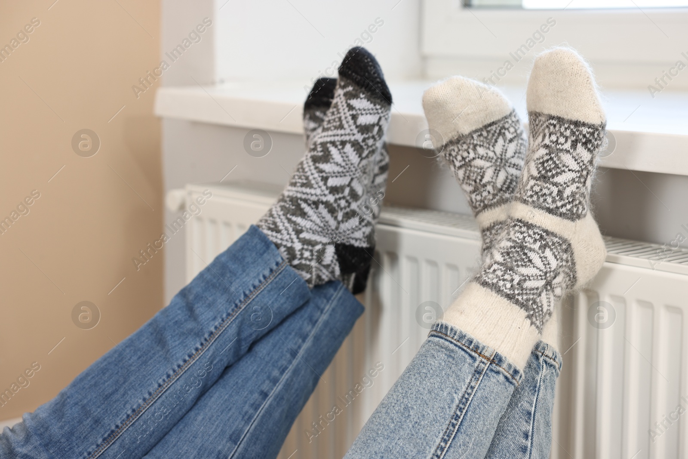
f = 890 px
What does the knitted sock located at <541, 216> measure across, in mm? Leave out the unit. 98
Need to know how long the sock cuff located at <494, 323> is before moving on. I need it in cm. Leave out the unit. 9.1
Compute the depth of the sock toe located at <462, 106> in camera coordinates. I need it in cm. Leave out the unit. 105.5
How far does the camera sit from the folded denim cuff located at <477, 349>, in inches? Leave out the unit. 34.6
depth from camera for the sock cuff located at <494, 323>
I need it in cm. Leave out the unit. 89.7
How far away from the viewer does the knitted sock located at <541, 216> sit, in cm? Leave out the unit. 97.0
